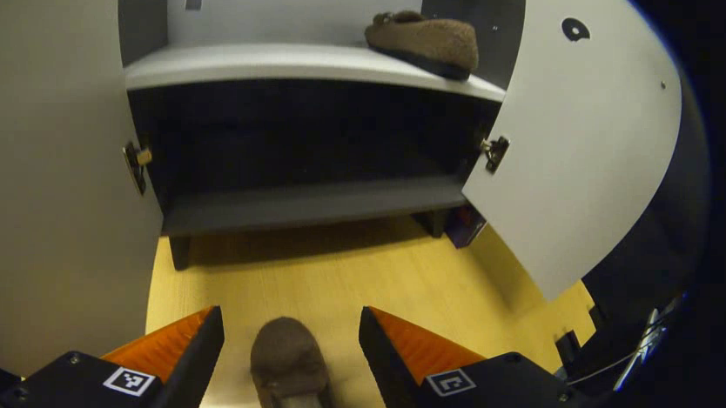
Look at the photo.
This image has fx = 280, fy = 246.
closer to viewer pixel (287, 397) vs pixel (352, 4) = Pixel (287, 397).
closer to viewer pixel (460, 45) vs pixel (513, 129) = Pixel (460, 45).
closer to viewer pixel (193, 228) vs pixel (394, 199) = Pixel (193, 228).
